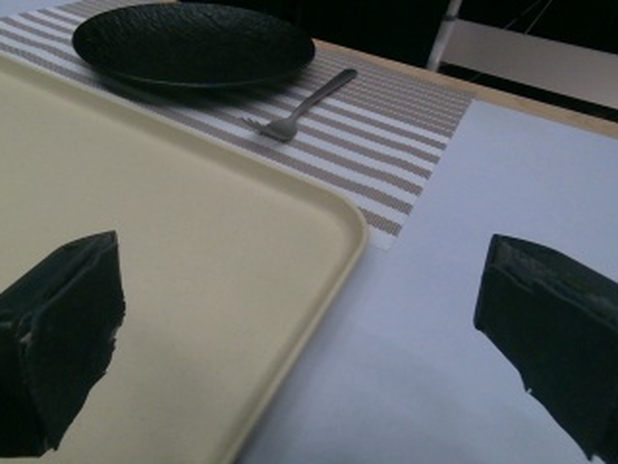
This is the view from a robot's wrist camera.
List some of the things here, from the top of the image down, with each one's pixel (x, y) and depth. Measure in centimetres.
1. black plate: [174, 45]; 38.9 cm
2. metal utensil handle: [346, 76]; 37.8 cm
3. silver fork: [284, 128]; 29.8 cm

